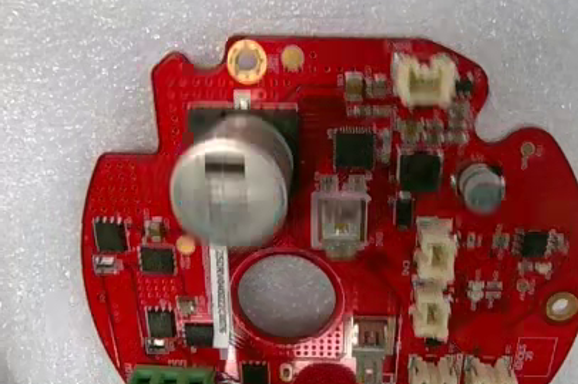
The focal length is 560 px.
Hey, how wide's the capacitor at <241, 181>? 1.5 cm
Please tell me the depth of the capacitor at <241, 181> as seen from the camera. 7.6 cm
